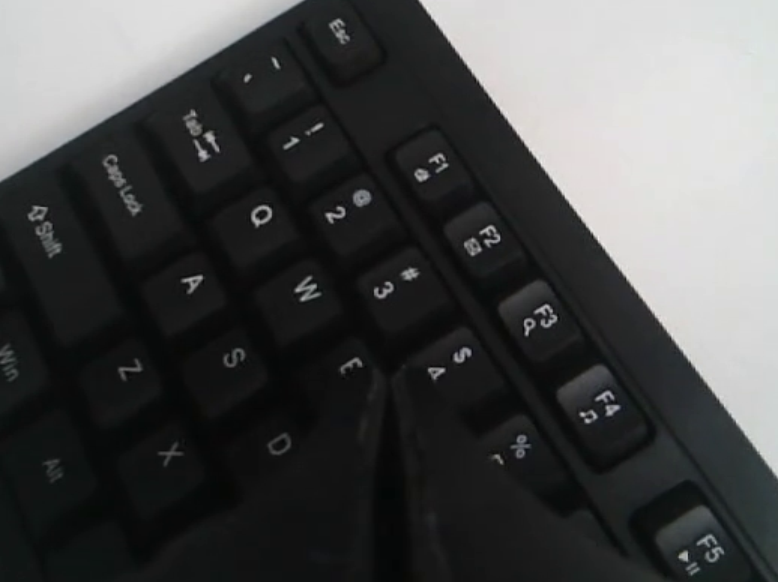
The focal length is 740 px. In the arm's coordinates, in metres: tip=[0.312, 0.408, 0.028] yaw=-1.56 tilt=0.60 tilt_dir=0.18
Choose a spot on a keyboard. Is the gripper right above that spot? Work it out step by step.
Keyboard: at (320, 212)
Where the gripper would land: (393, 458)
Gap right in the image ≈ -0.015 m
Gap up in the image ≈ 0.048 m
Image right, in the arm's axes = (cos(yaw), sin(yaw)) = (cos(-1.56), sin(-1.56)) = (0.011, -1.000)
Image up, in the arm's axes = (-sin(yaw), cos(yaw)) = (1.000, 0.011)
Move = gap right × image right + gap up × image up = -0.015 × (0.011, -1.000) + 0.048 × (1.000, 0.011) = (0.048, 0.016) m
New position = tip + move = (0.312, 0.408) + (0.048, 0.016) = (0.360, 0.424) m
Length of the move = √(0.048² + 0.016²) = 0.051 m
Lined up (within 0.02 m)? 0.051 ≥ 0.02, so no
